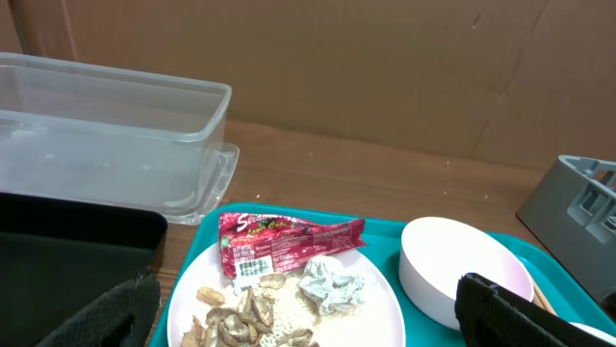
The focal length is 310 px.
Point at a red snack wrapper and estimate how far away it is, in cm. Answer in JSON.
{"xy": [270, 242], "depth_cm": 28.4}
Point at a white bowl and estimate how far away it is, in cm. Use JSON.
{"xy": [449, 250], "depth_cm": 34.9}
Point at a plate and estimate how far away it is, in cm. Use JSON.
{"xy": [202, 275], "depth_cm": 27.3}
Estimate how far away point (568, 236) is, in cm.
38.7
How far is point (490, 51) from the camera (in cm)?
53.1
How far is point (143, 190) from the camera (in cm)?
34.2
